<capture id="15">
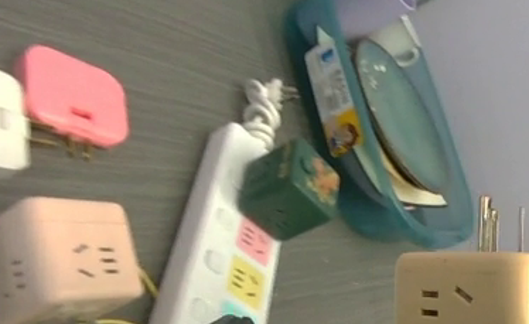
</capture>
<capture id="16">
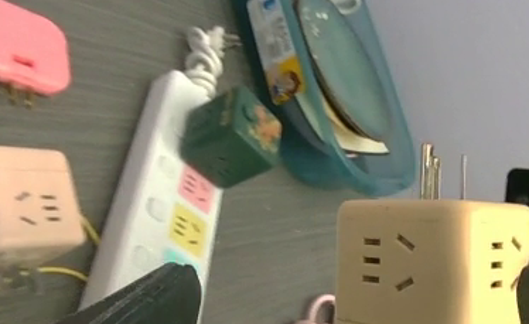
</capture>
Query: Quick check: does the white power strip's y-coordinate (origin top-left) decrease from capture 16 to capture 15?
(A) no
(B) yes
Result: A
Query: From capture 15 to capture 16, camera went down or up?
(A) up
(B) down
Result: B
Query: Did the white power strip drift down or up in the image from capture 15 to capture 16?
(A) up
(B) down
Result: A
